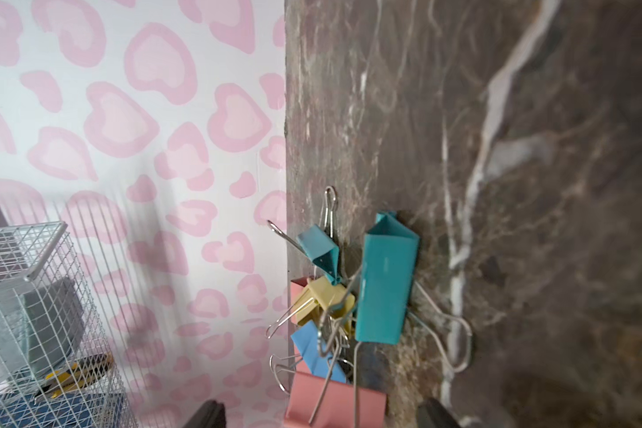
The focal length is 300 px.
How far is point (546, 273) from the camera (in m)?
0.07
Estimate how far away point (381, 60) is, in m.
0.13
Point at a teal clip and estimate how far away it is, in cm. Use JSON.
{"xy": [391, 243], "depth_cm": 11.4}
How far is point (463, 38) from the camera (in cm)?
8.8
